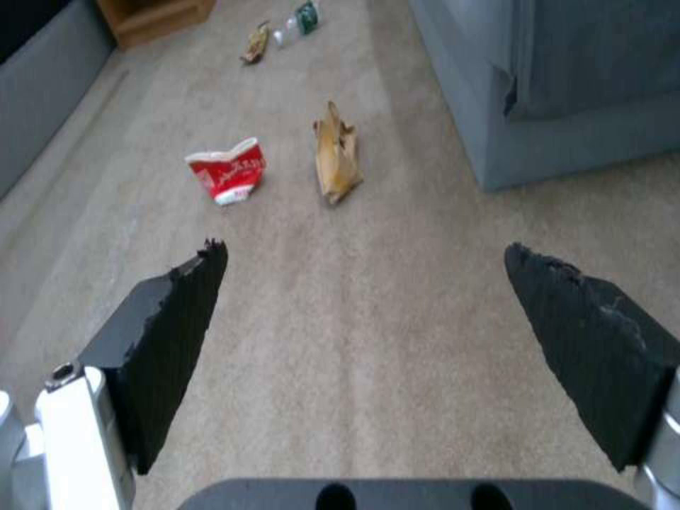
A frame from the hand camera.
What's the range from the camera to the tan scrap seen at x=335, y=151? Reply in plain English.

The tan scrap seen at x=335, y=151 appears at a camera distance of 65 centimeters.

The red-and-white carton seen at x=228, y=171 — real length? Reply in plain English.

The length of the red-and-white carton seen at x=228, y=171 is about 15 centimeters.

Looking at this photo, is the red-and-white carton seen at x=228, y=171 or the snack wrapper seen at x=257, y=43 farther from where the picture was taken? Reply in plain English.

Comparing how far the red-and-white carton seen at x=228, y=171 and the snack wrapper seen at x=257, y=43 are from the camera, the farther is the snack wrapper.

